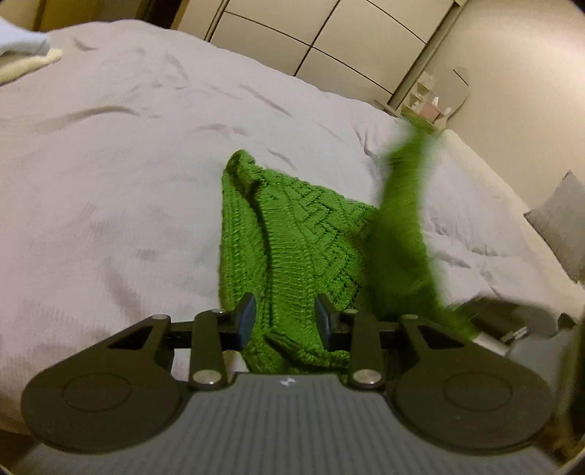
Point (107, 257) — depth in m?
About 0.161 m from the camera.

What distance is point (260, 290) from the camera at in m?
Maybe 0.204 m.

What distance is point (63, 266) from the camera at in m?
It's about 0.136 m away.

